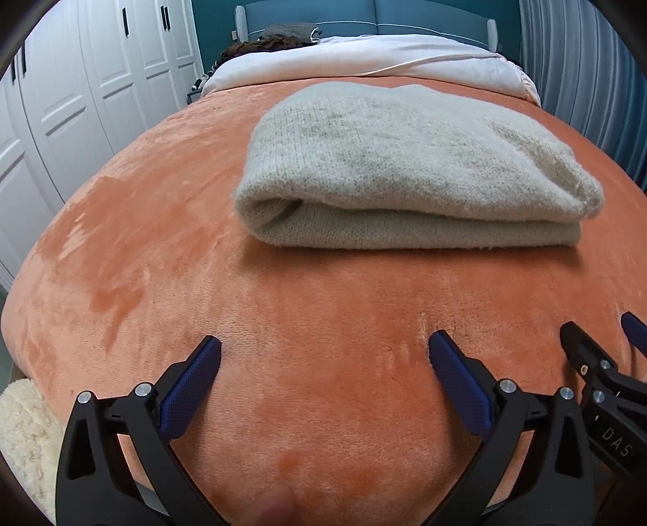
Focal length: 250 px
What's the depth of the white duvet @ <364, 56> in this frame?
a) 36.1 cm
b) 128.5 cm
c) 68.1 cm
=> c
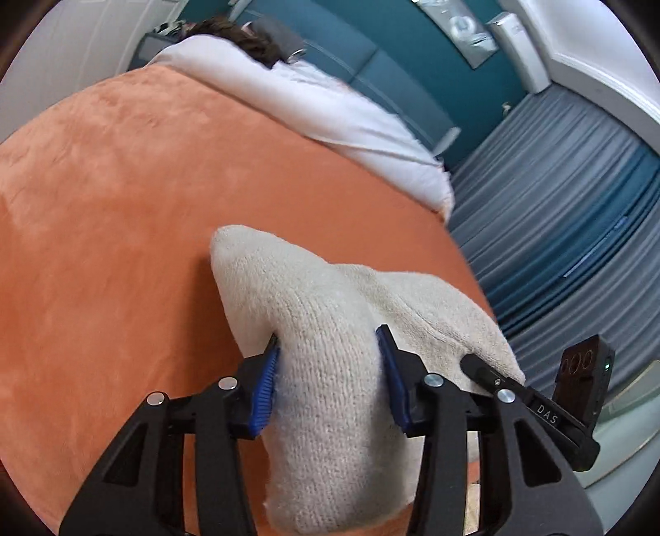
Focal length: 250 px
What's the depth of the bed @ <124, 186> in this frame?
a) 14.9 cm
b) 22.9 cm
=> b
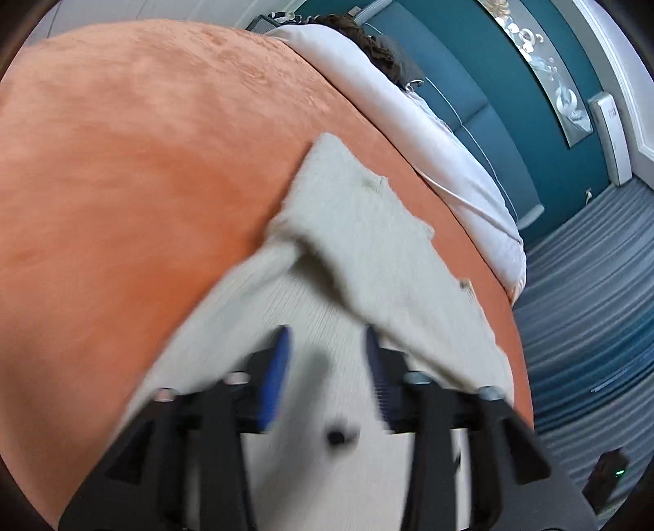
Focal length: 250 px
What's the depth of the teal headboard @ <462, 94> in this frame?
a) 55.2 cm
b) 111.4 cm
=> b
